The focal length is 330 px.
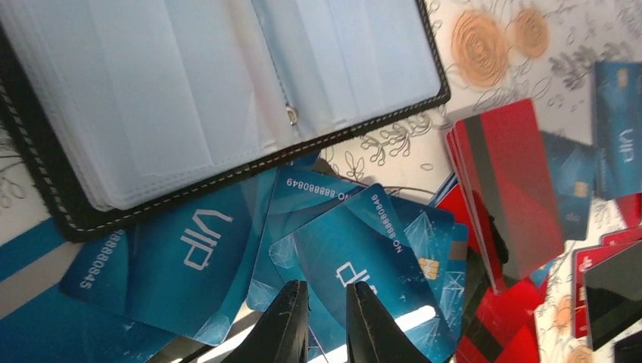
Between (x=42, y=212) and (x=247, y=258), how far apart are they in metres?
0.063

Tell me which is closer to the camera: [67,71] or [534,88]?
[67,71]

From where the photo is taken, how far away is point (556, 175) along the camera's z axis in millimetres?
178

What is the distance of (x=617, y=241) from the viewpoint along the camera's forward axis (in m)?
0.211

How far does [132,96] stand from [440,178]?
129 millimetres

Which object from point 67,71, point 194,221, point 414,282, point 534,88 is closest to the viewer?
point 67,71

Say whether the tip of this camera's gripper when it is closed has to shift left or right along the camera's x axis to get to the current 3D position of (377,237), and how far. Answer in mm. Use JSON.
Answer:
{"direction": "right", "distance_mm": 21}

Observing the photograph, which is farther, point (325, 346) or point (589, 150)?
point (589, 150)

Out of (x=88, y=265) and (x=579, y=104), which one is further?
(x=579, y=104)

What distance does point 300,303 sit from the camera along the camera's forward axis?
0.086m

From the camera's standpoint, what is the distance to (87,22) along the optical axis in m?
0.091

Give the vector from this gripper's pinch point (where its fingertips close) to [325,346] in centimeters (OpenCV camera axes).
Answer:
(0.0, 3.0, 3.0)

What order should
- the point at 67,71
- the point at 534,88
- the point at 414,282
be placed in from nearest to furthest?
the point at 67,71
the point at 414,282
the point at 534,88

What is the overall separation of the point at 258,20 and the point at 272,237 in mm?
76

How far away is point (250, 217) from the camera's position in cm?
11.8

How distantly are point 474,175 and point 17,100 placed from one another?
169mm

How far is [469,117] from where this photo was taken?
0.151 metres

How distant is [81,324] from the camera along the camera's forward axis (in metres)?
0.098

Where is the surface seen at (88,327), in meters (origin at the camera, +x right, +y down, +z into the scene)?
(-0.071, 0.045, 0.099)

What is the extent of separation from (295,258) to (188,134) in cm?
5.8

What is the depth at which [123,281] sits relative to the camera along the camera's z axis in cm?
10.2

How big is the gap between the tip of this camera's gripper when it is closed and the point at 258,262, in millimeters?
34

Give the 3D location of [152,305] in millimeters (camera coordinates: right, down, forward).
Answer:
(-55, 40, 106)

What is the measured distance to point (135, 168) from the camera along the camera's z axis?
0.095 meters

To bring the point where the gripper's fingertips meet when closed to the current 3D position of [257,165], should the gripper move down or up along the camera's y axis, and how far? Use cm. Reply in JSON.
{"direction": "up", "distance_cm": 4.0}

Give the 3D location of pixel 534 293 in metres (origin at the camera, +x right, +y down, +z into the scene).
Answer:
(0.112, 0.060, 0.171)

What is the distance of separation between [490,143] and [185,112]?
0.442 ft
